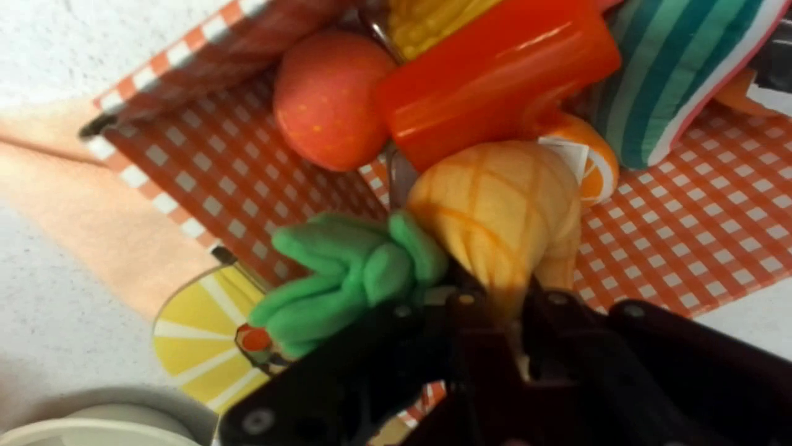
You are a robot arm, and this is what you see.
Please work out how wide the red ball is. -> around 36 mm
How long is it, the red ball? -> around 51 mm
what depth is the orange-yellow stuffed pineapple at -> around 136 mm
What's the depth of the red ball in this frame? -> around 162 mm
